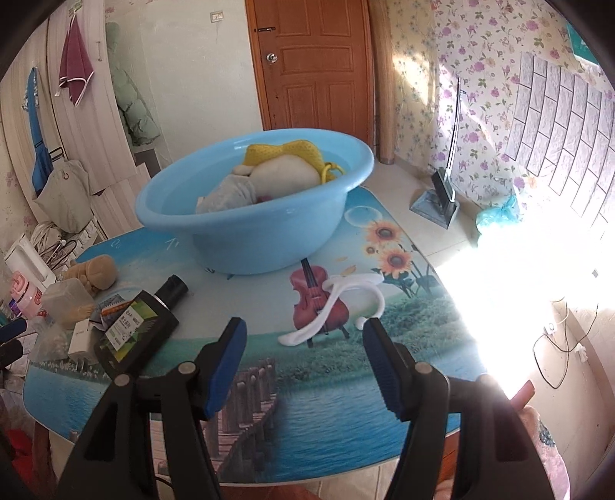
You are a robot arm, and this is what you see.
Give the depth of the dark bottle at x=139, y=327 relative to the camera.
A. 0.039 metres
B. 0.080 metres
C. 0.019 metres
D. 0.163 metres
D. 0.163 metres
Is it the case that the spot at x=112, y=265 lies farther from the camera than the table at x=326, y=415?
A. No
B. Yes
B. Yes
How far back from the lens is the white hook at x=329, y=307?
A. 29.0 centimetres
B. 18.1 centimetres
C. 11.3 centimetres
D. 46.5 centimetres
B. 18.1 centimetres
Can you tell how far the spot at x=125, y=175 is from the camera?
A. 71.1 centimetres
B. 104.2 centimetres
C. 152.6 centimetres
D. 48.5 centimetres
A. 71.1 centimetres
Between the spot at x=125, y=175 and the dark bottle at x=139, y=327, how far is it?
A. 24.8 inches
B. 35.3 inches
B. 35.3 inches
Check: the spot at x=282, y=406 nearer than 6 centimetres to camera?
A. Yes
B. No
B. No
